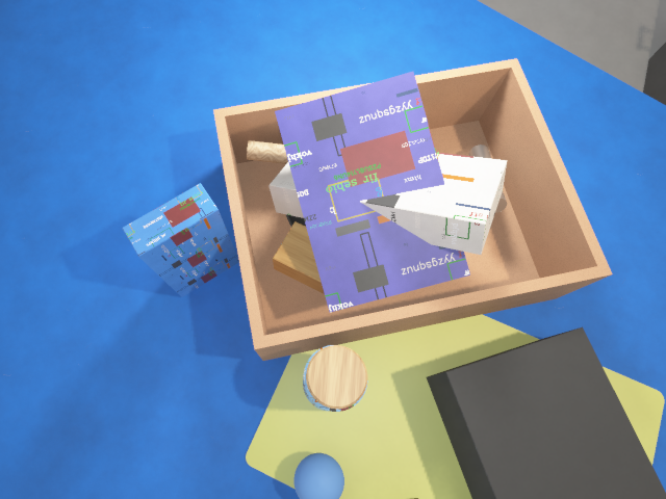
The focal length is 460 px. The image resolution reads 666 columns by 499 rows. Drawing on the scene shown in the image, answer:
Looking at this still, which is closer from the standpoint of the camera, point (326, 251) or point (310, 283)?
point (326, 251)

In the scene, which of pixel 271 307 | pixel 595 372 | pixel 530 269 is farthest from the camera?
pixel 530 269

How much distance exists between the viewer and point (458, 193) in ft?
1.634

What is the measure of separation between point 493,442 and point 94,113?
702 millimetres

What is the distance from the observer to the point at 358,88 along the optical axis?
1.680 ft

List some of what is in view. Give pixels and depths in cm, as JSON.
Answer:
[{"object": "jar", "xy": [335, 378], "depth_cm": 45.7}, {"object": "ball", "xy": [318, 477], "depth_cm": 49.6}, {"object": "book", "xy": [359, 166], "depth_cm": 51.2}, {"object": "box", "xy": [183, 240], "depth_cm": 47.2}]

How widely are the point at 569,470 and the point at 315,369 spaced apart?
0.282 m

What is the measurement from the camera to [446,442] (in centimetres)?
57.1

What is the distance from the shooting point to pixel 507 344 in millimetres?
615

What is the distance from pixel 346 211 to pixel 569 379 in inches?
11.99

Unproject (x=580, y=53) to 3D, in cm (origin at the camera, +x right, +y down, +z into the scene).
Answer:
(90.5, -72.1, 176.0)

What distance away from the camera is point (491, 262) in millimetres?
651

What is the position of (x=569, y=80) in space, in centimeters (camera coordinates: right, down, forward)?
(37.7, -27.1, 76.5)

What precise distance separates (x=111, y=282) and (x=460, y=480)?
50.7 centimetres

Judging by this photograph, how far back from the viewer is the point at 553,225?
0.596 metres

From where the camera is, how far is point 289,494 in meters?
0.541

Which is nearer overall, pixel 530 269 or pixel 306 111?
pixel 306 111

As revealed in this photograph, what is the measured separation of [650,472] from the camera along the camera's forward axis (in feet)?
1.624
